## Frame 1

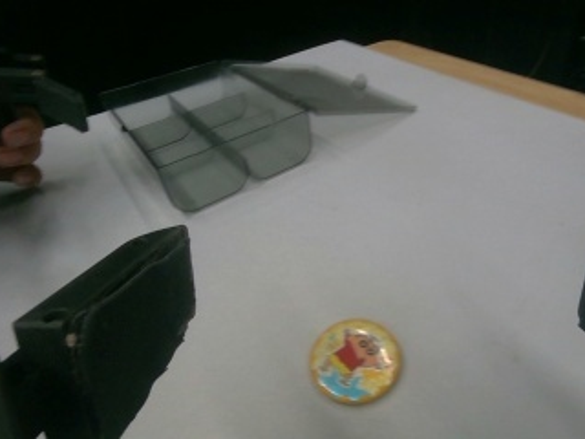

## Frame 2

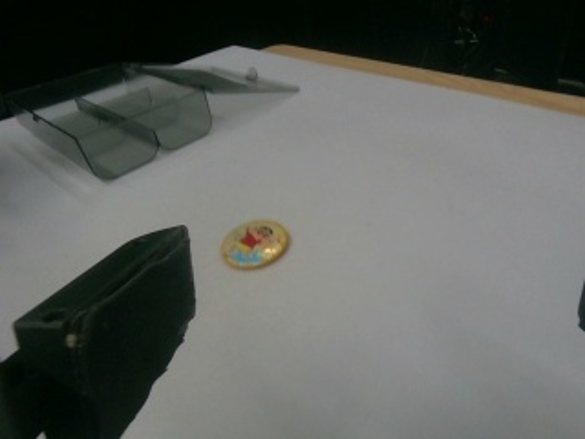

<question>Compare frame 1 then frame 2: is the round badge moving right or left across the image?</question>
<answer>left</answer>
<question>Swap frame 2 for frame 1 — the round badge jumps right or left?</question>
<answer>right</answer>
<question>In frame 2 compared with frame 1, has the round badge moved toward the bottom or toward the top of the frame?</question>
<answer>toward the top</answer>
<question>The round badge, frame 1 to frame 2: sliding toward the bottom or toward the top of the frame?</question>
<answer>toward the top</answer>
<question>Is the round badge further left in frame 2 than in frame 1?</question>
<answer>yes</answer>
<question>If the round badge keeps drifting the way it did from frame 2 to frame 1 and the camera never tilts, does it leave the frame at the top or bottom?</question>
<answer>bottom</answer>
